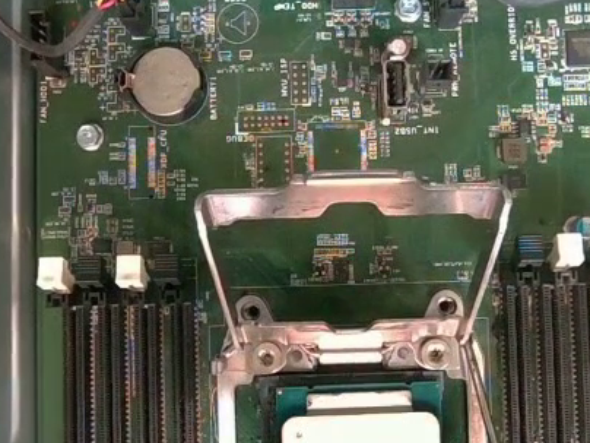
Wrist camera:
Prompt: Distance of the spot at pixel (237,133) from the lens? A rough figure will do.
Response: 0.17m

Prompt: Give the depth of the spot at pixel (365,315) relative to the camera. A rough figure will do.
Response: 0.16m

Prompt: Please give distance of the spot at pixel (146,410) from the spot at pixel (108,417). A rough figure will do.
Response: 0.01m

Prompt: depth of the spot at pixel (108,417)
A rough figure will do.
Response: 0.16m

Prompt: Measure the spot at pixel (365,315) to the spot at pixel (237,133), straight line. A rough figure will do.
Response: 0.06m

